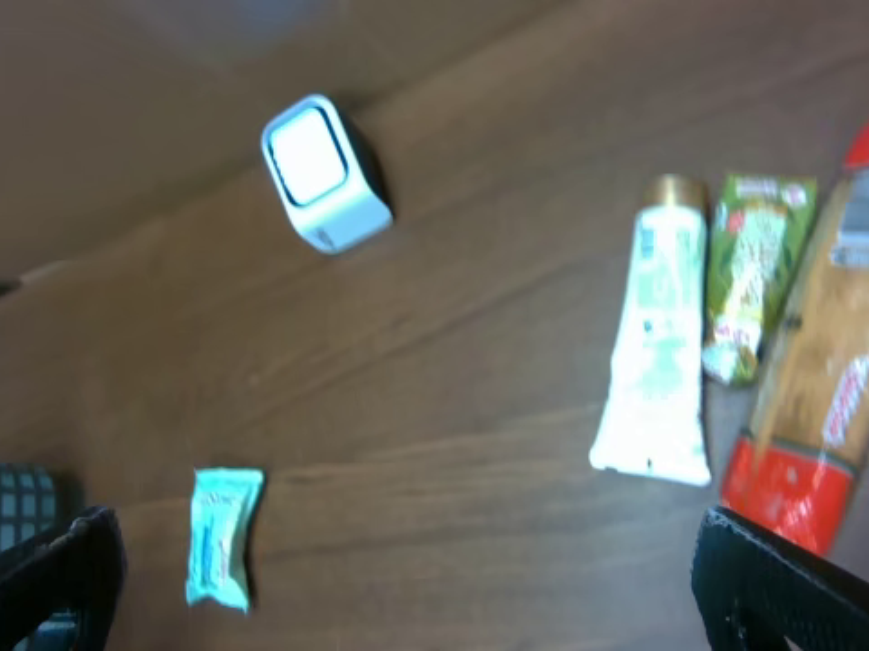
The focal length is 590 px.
tool tip to the green packet located at (x=763, y=217) along axis = 30.0 cm
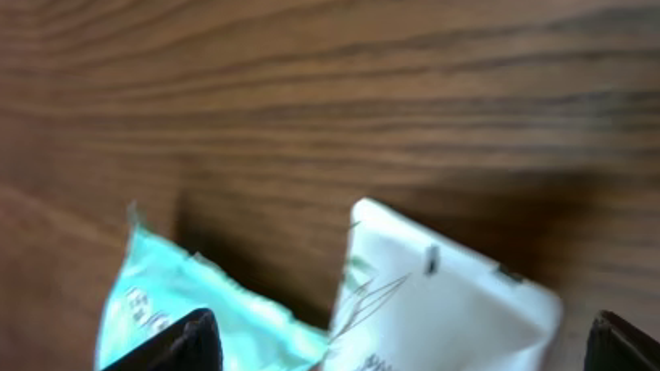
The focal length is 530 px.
tool tip to the green packet located at (x=170, y=281) along axis = 6.7 cm
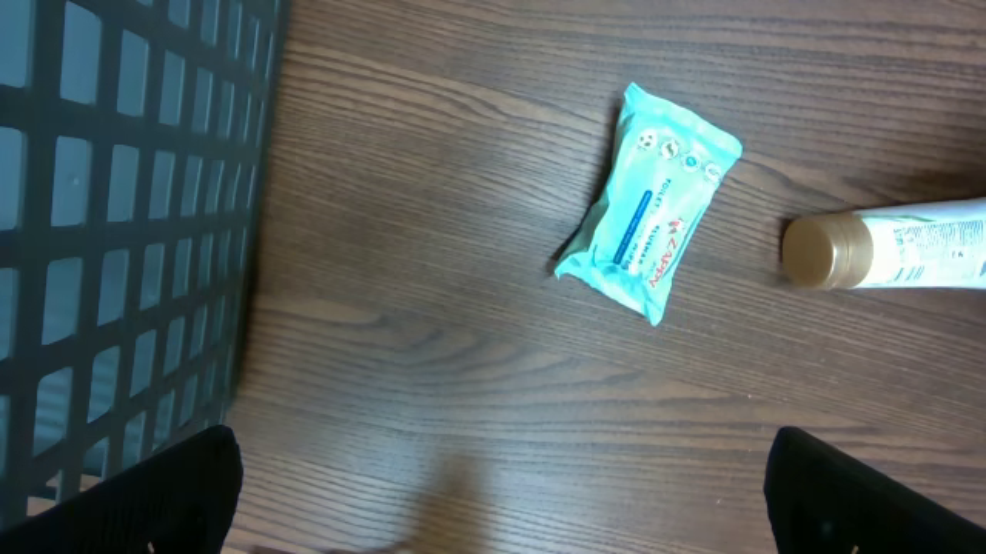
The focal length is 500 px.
tool tip to the teal packet located at (x=675, y=154) along axis = 23.4 cm
